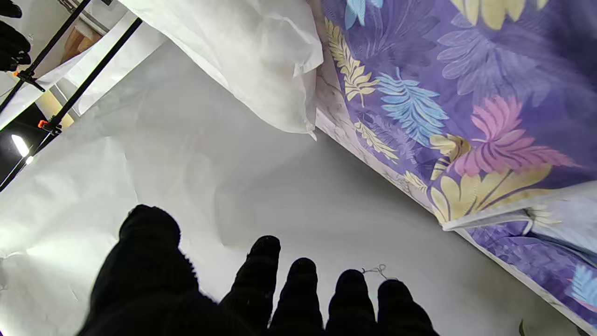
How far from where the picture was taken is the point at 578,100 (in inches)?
4.55

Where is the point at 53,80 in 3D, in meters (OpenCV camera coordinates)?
(-1.106, -0.450, 1.158)

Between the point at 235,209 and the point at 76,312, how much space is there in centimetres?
51.3

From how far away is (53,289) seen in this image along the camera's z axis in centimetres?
67.7

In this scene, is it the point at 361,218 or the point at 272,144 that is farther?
the point at 272,144

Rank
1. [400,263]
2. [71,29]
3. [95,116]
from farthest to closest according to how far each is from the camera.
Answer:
[71,29], [95,116], [400,263]

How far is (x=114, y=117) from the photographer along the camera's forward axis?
2.548ft

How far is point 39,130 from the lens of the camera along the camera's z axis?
88.4 cm

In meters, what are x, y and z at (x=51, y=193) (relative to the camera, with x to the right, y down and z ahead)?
(-0.723, 0.045, 0.753)

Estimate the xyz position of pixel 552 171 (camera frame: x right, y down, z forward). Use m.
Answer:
(0.153, -0.004, 0.148)

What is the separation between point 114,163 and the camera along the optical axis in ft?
2.297

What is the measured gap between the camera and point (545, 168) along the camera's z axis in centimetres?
14.9

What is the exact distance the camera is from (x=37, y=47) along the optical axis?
44.54 inches

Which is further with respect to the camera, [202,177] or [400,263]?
[202,177]

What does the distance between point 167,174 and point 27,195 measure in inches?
20.57

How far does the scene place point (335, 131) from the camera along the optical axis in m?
0.509

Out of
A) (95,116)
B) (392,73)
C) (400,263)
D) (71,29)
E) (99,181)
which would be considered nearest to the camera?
(392,73)

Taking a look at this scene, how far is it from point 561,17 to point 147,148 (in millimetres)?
767

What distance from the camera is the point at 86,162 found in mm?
736

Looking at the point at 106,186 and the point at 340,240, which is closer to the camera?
the point at 340,240

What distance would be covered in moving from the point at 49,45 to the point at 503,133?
1.664 meters

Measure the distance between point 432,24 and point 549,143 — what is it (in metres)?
0.095

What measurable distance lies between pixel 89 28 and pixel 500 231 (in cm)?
166.7
